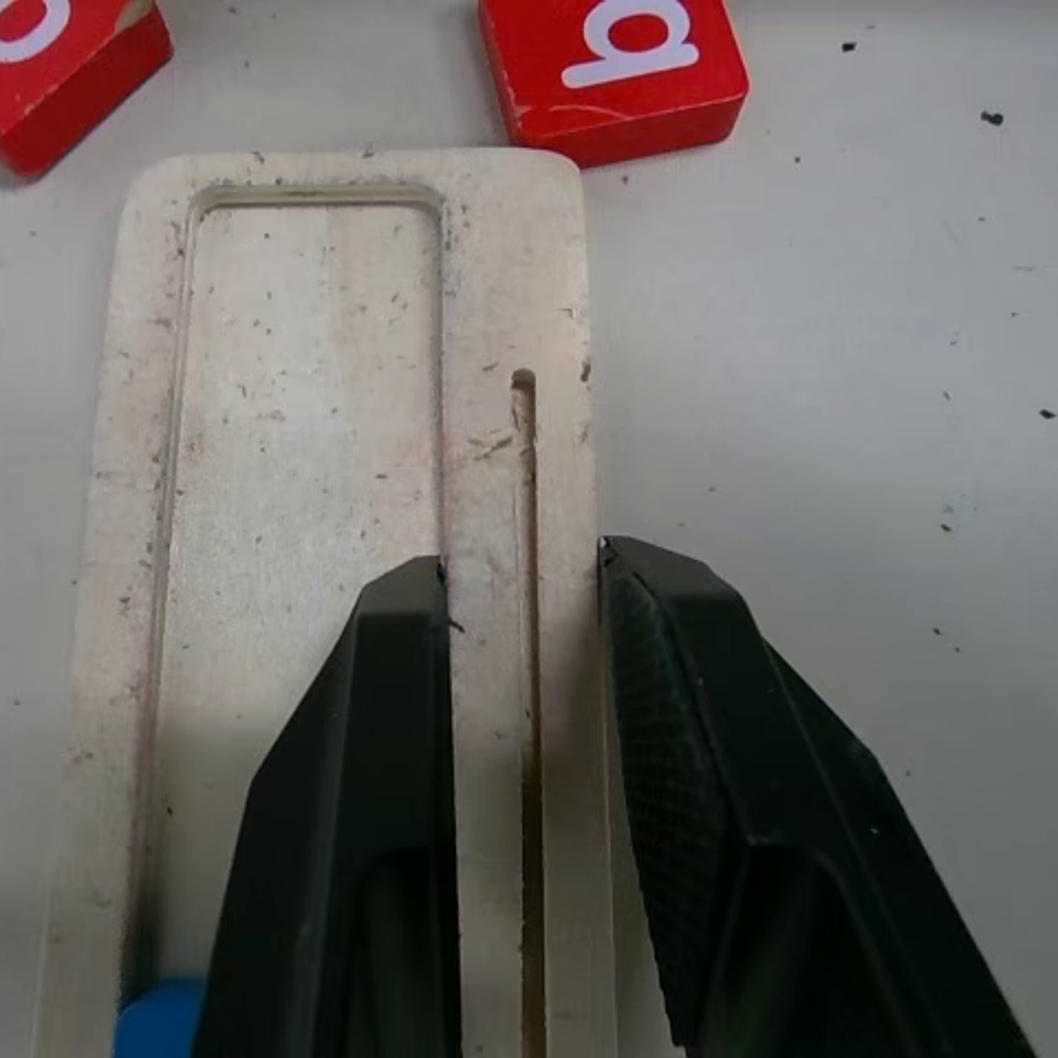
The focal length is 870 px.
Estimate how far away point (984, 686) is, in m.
0.10
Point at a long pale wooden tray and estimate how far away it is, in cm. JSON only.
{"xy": [347, 375], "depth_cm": 11.1}
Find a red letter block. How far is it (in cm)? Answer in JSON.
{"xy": [607, 82], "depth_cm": 11.2}
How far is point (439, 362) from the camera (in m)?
0.11
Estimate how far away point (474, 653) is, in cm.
10.0
